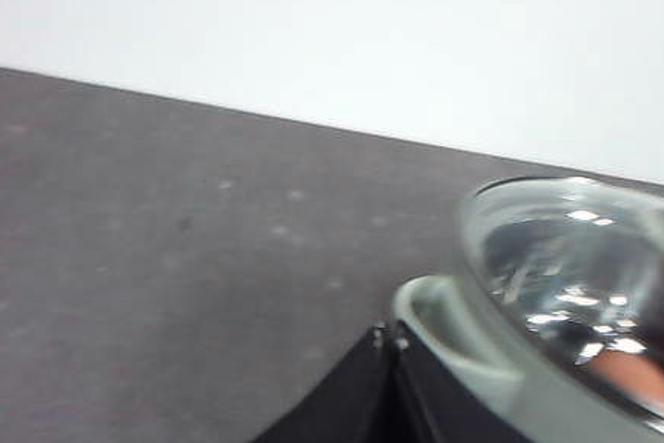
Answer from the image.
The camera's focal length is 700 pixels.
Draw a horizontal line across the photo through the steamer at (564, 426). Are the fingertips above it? yes
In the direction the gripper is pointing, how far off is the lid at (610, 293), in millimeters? ~286 mm
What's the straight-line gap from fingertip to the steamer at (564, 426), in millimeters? ~167 mm
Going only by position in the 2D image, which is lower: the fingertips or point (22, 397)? point (22, 397)
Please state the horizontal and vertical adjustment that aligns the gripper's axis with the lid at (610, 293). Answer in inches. right 5.6 in, down 5.5 in
